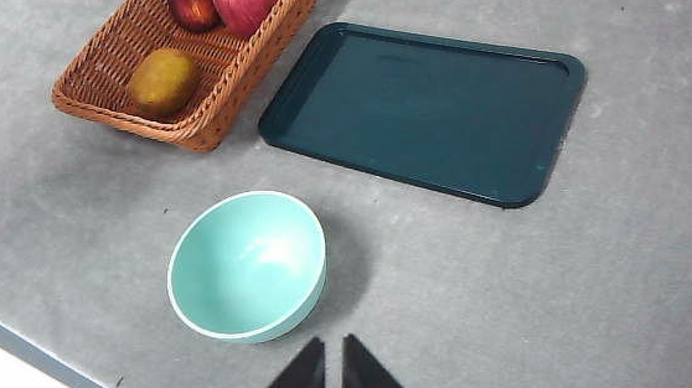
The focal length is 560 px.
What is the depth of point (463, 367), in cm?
38.2
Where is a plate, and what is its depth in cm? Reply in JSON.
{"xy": [427, 110], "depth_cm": 50.4}
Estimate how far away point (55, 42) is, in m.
0.710
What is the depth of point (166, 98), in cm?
54.3
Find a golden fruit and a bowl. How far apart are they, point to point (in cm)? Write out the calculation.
Golden fruit: pixel (165, 81), depth ≈ 53.9 cm
Bowl: pixel (248, 264), depth ≈ 46.4 cm
Offset across the image ≈ 19.3 cm
Depth offset = 53.9 - 46.4 = 7.5 cm
Straight-line distance = sqrt(offset across the image^2 + depth offset^2) = sqrt(19.3^2 + 7.5^2) = 20.7 cm
